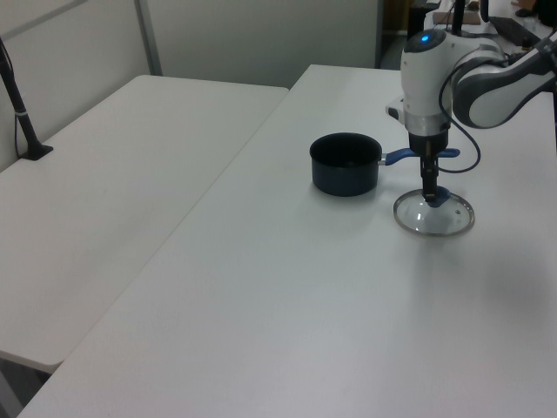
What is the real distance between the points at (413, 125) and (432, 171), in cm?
10.0
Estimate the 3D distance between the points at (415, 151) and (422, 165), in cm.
4.0
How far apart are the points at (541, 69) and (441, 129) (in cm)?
21.6
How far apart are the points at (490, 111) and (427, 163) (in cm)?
22.1
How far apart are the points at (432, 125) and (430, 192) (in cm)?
14.4
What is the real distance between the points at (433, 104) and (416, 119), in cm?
4.4
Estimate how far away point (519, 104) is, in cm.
84.3
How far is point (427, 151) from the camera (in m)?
1.029
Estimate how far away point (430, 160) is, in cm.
104.3
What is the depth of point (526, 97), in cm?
83.8
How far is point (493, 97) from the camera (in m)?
0.830
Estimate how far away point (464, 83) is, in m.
0.860
